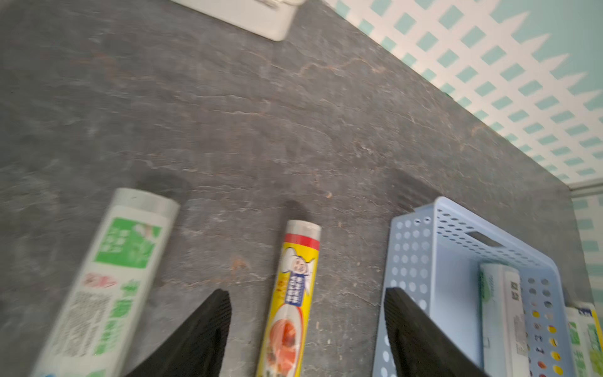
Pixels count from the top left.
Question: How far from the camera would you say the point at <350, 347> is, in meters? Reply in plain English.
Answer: The depth of the point at <350, 347> is 0.251 meters.

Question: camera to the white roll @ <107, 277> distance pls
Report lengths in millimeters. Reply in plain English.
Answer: The range from the camera to the white roll @ <107, 277> is 152 millimeters.

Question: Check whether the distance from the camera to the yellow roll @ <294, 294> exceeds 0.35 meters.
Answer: No.

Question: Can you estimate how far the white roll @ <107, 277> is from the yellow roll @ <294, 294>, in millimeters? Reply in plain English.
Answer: The estimated distance from the white roll @ <107, 277> to the yellow roll @ <294, 294> is 149 millimeters.

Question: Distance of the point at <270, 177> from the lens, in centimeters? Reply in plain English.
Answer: The camera sees the point at <270, 177> at a depth of 27.1 centimeters.

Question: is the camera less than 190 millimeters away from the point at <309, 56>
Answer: No.

